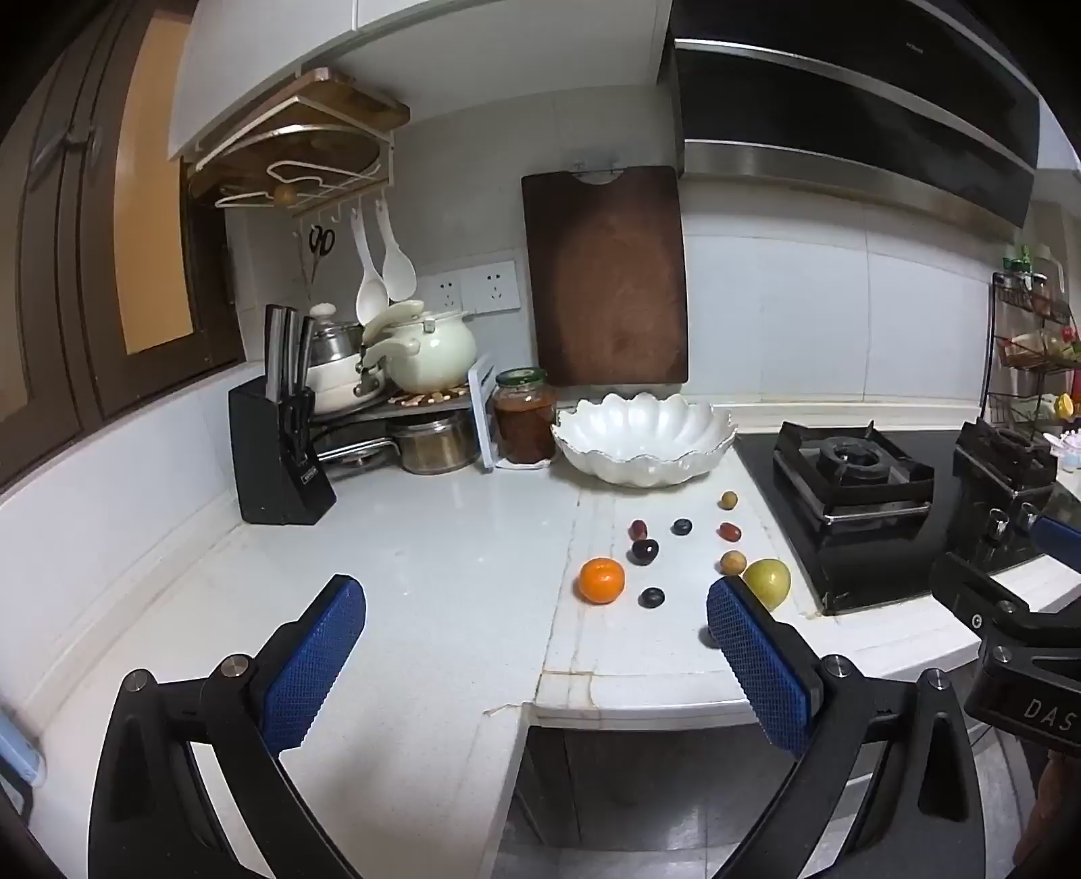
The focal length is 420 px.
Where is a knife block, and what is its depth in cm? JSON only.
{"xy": [279, 489], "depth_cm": 54.5}
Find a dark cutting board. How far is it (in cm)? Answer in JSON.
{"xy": [606, 245], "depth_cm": 62.5}
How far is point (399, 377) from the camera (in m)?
0.649
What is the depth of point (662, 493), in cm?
54.8
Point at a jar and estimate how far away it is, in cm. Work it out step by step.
Position in the image: (523, 401)
Endpoints: (524, 368), (524, 464)
Apparent span = 464 - 368 = 96 px
Real span: about 15.4 cm
Depth = focal length * real span / apparent span = 420 * 15.4 / 96 = 67.4 cm
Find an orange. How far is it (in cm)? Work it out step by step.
Position in the image: (602, 578)
Endpoints: (578, 580), (624, 580)
Apparent span = 624 - 578 = 46 px
Real span: about 4.3 cm
Depth = focal length * real span / apparent span = 420 * 4.3 / 46 = 39.3 cm
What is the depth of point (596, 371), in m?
0.719
